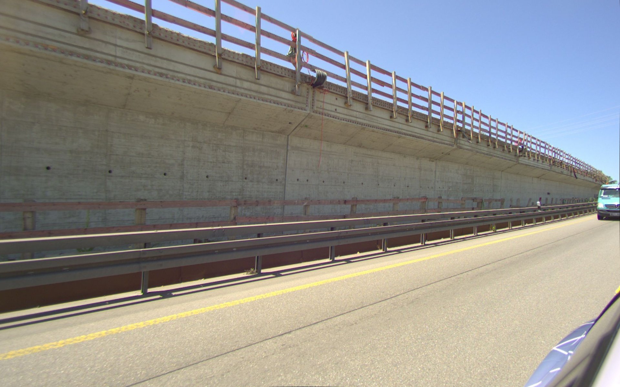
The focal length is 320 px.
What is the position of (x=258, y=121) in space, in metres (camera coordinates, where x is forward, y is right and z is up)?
(9.52, -1.40, 1.96)

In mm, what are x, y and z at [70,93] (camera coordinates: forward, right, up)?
(6783, -4978, 1961)

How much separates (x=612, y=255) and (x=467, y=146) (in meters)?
10.1

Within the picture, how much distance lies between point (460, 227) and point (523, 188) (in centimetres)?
1847

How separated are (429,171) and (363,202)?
24.4ft

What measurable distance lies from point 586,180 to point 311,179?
5189cm

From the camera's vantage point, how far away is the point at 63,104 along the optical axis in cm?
684

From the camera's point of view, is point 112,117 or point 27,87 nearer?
point 27,87

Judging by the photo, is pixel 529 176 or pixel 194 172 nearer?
pixel 194 172

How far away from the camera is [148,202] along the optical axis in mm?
6561

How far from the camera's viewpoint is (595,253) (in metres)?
8.08

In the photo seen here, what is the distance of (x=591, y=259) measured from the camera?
24.0ft

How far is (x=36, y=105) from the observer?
6549mm

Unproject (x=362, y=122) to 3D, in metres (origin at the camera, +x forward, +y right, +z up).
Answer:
(11.61, 2.05, 2.36)

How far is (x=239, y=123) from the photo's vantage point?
9373 mm

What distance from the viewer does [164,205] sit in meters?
6.77

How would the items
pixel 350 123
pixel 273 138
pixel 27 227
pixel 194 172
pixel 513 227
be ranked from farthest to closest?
1. pixel 513 227
2. pixel 350 123
3. pixel 273 138
4. pixel 194 172
5. pixel 27 227

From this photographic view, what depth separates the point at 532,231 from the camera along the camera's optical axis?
13459 mm

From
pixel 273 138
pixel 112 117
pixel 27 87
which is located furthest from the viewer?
pixel 273 138

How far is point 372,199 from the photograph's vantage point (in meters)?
11.2

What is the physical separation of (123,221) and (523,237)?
12.6 meters

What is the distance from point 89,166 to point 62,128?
89 centimetres

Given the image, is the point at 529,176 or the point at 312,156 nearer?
the point at 312,156
